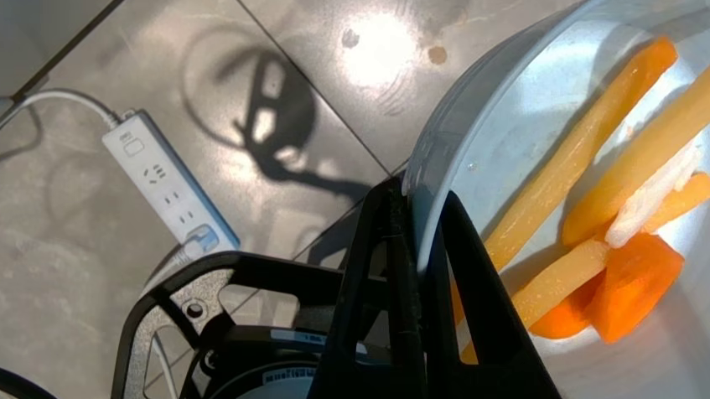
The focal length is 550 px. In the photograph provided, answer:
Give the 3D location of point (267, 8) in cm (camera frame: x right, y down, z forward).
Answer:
(-10.5, -22.6, 66.1)

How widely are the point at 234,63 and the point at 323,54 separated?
0.358 ft

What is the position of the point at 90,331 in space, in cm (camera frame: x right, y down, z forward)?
(-35.6, 17.8, 73.0)

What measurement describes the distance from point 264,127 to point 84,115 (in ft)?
0.697

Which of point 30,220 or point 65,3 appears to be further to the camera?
point 30,220

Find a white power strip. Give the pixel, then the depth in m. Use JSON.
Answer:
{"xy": [170, 181], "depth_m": 0.667}

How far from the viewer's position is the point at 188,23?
654 mm

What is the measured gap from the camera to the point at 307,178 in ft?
2.356

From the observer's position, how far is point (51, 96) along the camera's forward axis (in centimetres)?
65.1

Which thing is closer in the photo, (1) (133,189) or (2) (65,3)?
(2) (65,3)

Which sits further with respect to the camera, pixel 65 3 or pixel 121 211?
pixel 121 211

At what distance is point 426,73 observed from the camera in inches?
27.70

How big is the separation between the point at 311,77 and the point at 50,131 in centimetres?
31.9

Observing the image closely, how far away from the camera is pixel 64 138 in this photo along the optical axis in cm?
66.4

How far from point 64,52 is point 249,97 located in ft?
0.703

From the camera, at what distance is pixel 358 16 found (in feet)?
2.218

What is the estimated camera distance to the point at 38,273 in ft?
2.299

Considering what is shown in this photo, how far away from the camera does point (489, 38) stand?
0.703 metres
